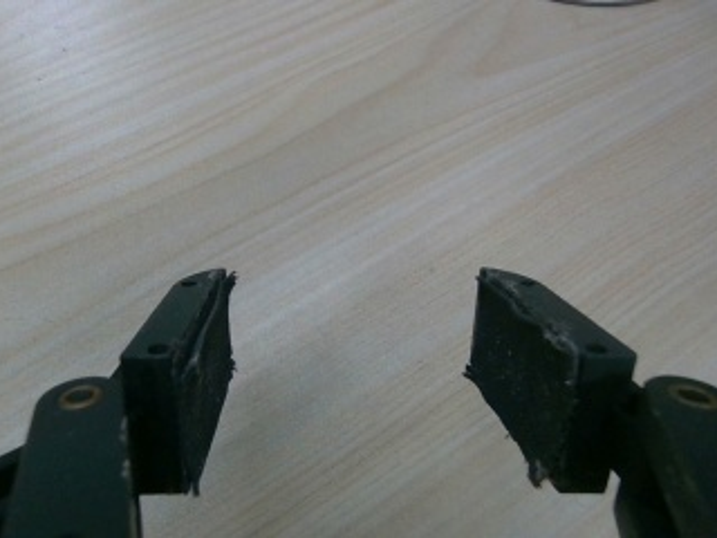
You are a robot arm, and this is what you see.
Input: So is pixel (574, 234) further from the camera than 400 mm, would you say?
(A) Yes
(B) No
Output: B
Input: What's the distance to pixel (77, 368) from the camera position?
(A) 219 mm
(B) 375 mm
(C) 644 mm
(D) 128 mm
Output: D
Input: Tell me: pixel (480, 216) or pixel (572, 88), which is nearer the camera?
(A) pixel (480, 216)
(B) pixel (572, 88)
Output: A
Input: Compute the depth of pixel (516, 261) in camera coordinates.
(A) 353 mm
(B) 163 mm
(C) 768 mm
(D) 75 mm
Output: B
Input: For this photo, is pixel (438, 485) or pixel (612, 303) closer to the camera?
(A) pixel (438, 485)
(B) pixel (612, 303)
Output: A
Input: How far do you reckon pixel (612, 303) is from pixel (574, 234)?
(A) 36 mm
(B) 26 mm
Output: B
